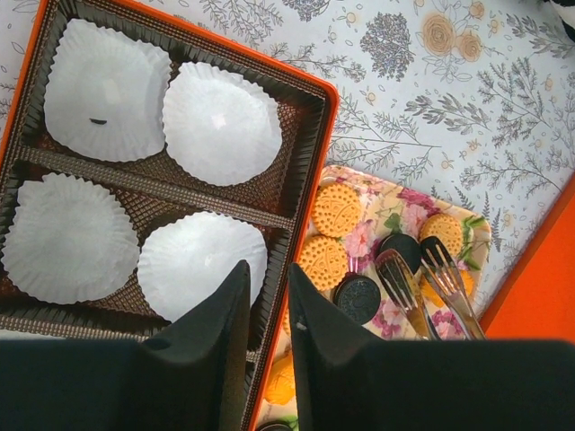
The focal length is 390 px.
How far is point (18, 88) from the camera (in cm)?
22.1
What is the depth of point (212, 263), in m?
0.315
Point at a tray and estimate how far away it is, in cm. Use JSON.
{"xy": [158, 193], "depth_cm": 26.0}
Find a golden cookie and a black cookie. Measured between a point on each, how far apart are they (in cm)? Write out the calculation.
Golden cookie: pixel (336, 215), depth: about 34.0 cm
Black cookie: pixel (357, 292), depth: about 34.9 cm
Difference across the image: about 7.3 cm
Depth difference = 34.9 - 34.0 = 0.9 cm
Straight-line distance = sqrt(difference across the image^2 + depth difference^2) = sqrt(7.3^2 + 0.9^2) = 7.4 cm
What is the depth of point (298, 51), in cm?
33.3
